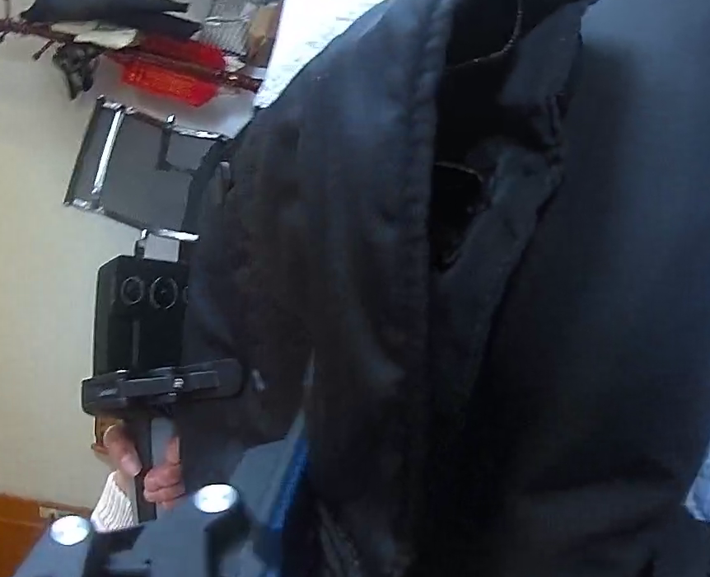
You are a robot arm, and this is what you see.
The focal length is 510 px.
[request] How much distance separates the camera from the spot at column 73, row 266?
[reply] Approximately 209.0 centimeters.
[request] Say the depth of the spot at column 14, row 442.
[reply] Estimated at 195.0 centimeters.
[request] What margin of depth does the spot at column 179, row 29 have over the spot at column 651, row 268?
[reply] The spot at column 179, row 29 sits 172.1 centimeters further back.
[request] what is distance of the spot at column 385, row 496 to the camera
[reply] Roughly 8.7 centimeters from the viewpoint.
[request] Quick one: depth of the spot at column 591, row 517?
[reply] That's 7.4 centimeters.
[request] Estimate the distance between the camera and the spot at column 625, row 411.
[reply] It's about 7.6 centimeters away.
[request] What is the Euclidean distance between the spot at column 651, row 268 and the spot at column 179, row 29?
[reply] roughly 216.9 centimeters
